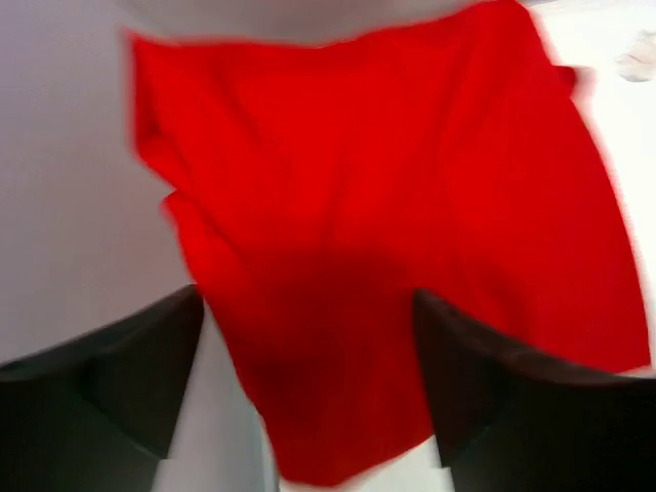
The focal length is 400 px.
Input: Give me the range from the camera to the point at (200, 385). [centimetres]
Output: 28
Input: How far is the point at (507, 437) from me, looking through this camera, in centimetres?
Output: 8
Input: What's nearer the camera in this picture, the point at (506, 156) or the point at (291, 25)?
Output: point at (506, 156)
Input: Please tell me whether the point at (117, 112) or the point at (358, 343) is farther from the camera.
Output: point at (117, 112)
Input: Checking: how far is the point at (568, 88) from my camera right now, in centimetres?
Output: 21
